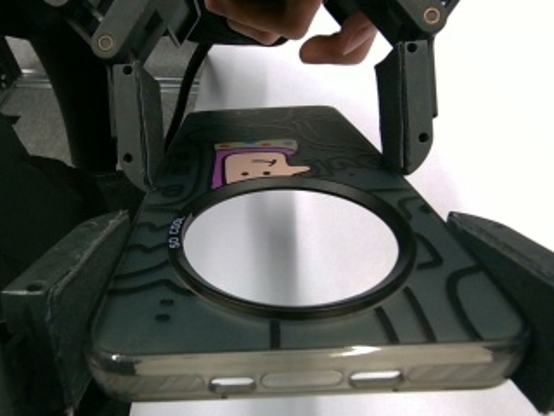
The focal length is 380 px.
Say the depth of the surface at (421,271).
3.2 in

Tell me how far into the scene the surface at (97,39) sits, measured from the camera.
4.7 in

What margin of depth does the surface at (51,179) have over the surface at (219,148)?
4.7 in

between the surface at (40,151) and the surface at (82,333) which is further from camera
the surface at (40,151)

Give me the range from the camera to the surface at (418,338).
2.6 in

